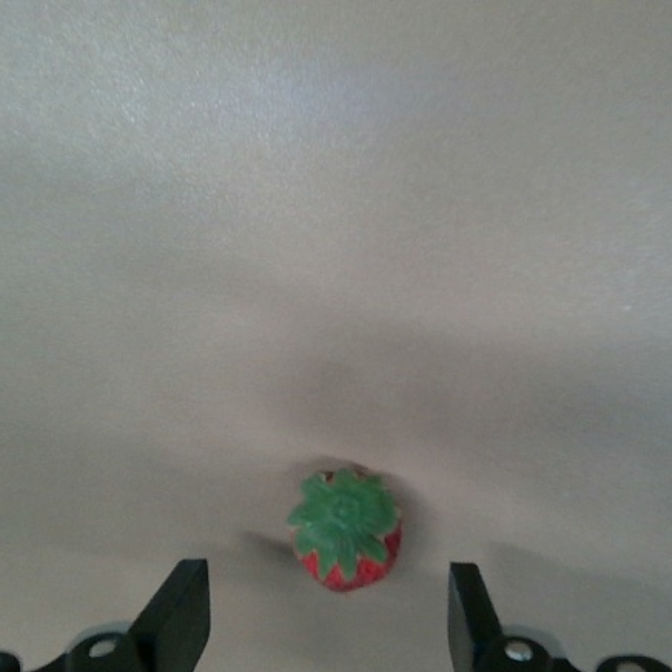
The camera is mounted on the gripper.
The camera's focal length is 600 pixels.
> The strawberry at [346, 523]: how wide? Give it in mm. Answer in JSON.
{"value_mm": 28}
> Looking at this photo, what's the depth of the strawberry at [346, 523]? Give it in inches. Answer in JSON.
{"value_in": 6}
